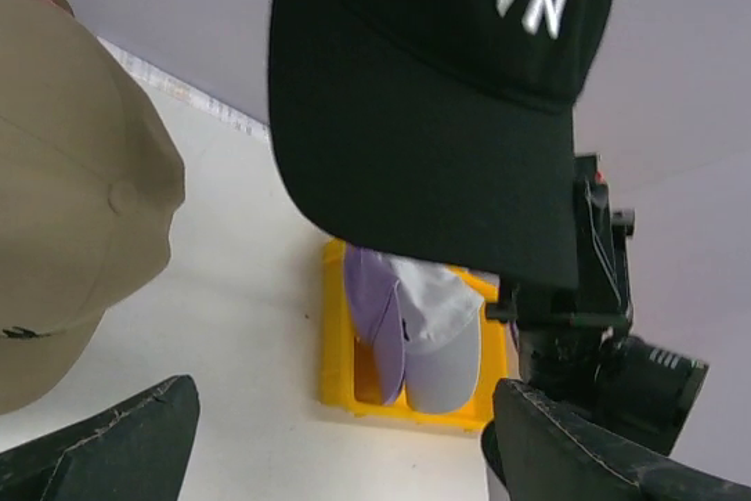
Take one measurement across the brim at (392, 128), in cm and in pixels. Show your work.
True span: about 12.5 cm
Edge pixels: (269, 103), (572, 166)
Span in the image = sqrt((572 - 269)^2 + (166 - 103)^2) = 309 px
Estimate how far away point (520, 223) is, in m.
0.20
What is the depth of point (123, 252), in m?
0.29
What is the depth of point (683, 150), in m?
0.77
